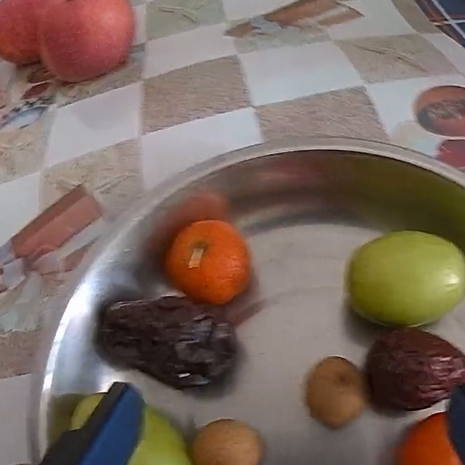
Input: Quick one: the small brown round fruit at 334,385 narrower than 2 inches? Reply YES or NO.
Output: YES
Input: If the steel bowl at 307,202 had to go to where the small brown round fruit at 334,385 is, what would the move be in the camera's left/right, up/down and forward/back directions? In inches, please.
Output: right: 0.3 / down: 2.9 / back: 1.7
